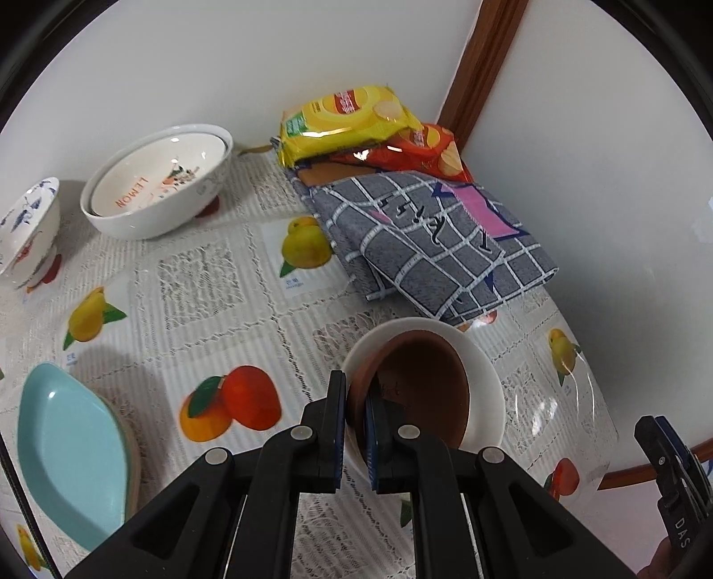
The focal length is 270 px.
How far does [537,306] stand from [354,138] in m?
0.322

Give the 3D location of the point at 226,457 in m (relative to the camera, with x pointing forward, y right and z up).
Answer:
(0.061, -0.034, -0.040)

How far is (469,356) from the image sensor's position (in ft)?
0.619

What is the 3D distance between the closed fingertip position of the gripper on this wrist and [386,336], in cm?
5.6

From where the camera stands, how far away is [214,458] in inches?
2.37

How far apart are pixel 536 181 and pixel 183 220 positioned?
548 mm

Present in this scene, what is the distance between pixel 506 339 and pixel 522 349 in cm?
2.7

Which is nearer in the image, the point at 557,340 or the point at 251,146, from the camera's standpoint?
the point at 557,340

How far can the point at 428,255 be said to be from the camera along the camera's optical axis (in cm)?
25.3

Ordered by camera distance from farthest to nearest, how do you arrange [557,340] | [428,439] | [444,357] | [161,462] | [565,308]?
[565,308] → [557,340] → [161,462] → [444,357] → [428,439]

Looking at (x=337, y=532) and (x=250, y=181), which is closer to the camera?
(x=337, y=532)

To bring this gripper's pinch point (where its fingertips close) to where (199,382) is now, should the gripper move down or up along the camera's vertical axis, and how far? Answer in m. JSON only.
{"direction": "down", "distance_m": 0.022}

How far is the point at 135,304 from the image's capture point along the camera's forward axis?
0.659ft

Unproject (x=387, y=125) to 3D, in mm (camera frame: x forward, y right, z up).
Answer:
(283, 43, 229)

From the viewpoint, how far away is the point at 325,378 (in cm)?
21.3

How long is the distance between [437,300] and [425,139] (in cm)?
28.6

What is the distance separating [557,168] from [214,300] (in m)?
0.543

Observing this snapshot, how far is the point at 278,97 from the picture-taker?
0.310 metres

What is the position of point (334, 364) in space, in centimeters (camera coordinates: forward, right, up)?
(22.1, -1.4, -4.4)

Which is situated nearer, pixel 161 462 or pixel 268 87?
pixel 161 462

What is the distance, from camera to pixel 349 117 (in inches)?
11.14

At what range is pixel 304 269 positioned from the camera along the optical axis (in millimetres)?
262

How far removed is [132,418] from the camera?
15.7 cm

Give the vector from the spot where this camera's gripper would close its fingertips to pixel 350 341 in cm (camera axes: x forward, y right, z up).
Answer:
(10.3, -0.1, 0.8)

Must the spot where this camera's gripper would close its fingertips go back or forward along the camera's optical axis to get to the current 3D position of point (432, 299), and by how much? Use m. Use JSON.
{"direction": "forward", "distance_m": 0.064}

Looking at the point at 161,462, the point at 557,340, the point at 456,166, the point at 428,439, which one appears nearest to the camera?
the point at 428,439

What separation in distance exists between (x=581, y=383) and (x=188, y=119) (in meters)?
0.653
